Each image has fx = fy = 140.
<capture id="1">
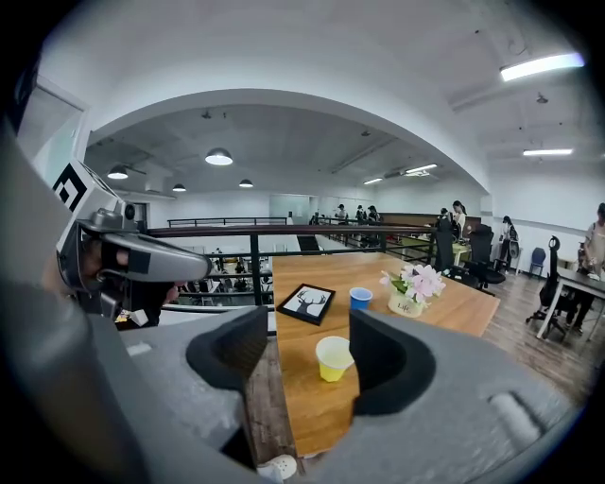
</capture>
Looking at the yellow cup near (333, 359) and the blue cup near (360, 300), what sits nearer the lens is the yellow cup.
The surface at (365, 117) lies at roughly 116 cm from the camera.
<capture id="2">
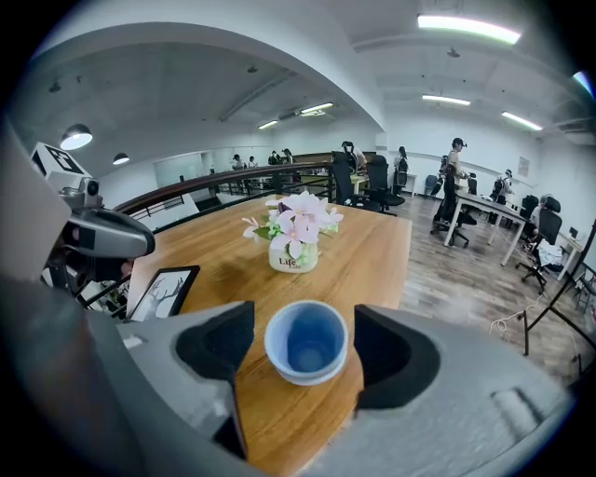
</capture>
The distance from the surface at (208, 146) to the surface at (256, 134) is 221 cm.
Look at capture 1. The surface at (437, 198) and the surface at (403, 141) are 256 cm apart.
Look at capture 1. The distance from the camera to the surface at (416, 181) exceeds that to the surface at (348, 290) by 409 cm.
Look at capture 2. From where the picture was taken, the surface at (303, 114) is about 415 cm away.
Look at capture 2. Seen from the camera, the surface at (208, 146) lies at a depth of 421 cm.
